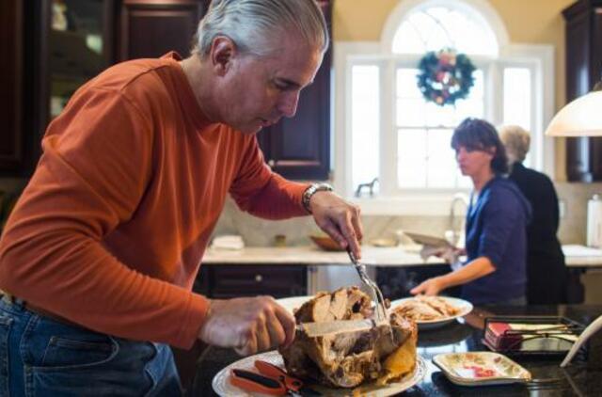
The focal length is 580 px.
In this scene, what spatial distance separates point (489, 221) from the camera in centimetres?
220

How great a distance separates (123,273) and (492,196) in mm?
1749

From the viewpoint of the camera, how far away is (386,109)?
386cm

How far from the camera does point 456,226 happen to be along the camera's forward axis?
3.76m

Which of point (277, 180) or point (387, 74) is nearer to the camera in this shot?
point (277, 180)

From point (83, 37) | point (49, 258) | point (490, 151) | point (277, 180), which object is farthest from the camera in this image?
point (83, 37)

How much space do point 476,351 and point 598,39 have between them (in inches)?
113

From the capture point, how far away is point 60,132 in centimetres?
85

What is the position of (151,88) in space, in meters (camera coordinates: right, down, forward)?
(-0.24, -0.18, 0.95)

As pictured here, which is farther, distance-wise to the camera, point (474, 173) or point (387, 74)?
point (387, 74)

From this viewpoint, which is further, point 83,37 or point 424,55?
point 424,55

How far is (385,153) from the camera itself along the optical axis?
3891 mm

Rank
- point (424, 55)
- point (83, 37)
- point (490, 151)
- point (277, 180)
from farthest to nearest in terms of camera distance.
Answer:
point (424, 55) → point (83, 37) → point (490, 151) → point (277, 180)

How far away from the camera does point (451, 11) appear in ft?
12.7

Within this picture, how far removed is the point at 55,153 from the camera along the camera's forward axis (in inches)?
31.1

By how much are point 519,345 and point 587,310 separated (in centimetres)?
53

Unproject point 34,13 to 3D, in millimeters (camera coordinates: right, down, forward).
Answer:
(-1367, -947, 2955)

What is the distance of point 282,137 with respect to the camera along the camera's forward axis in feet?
11.4

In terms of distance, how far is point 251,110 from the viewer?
1.01 m

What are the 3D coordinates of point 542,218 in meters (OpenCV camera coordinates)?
(1.13, 0.10, 2.71)

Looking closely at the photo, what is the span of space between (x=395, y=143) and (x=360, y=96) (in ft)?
1.30

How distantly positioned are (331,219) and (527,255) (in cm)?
179

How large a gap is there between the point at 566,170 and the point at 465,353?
2977mm
